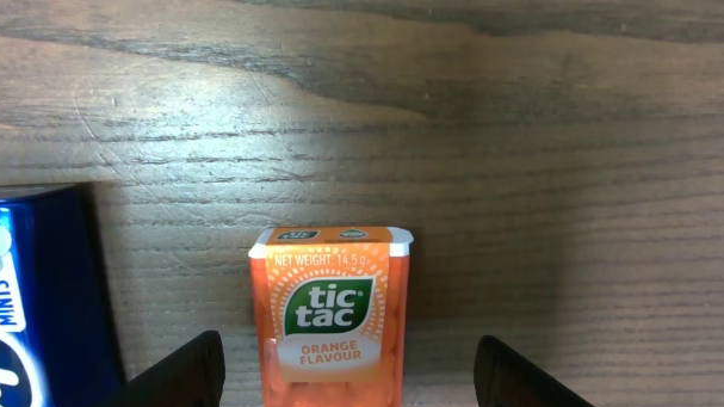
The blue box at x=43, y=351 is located 6.8 cm from the end effector's fingertips.
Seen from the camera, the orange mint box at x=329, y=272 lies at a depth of 9.0 cm.
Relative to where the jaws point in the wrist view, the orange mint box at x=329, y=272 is 2.3 cm up.
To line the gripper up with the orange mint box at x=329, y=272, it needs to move 0.3 cm left.
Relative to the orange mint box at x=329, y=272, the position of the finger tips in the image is lower.
